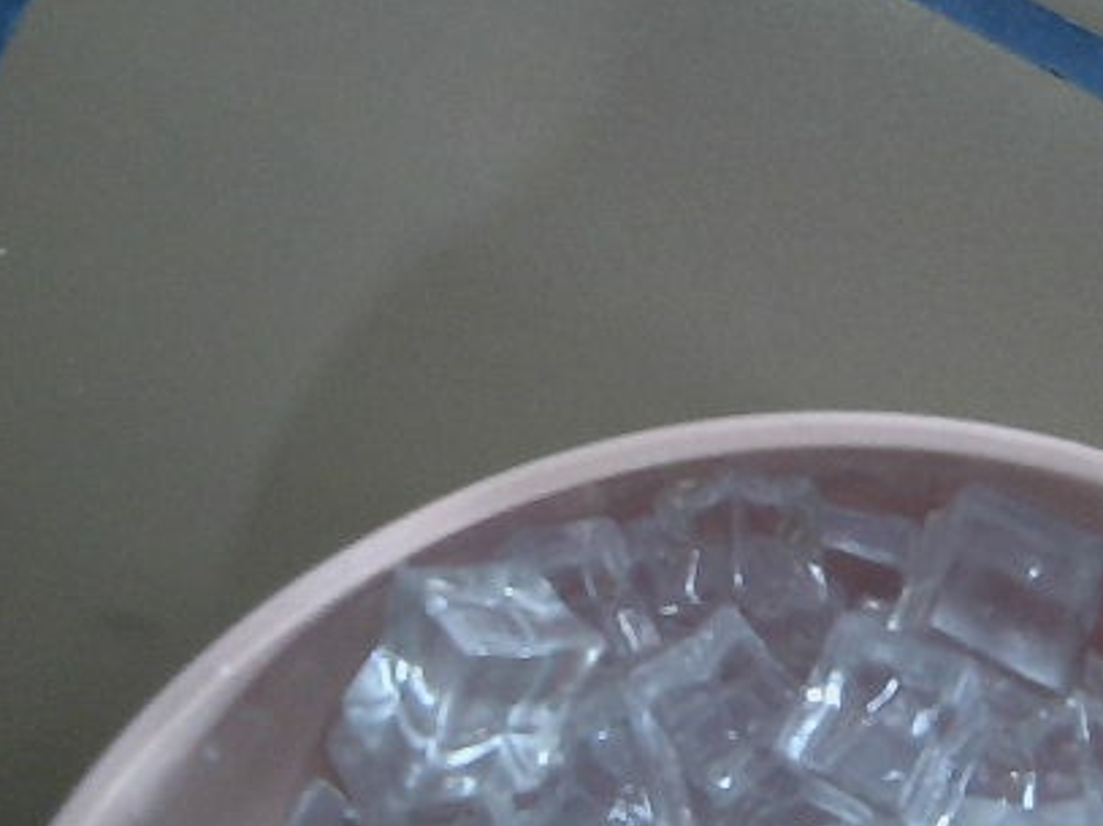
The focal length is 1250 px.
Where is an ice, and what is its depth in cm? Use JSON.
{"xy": [1004, 580], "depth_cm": 17.3}
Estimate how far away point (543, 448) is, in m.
0.23
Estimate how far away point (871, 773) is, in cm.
16.8
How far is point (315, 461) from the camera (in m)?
0.23
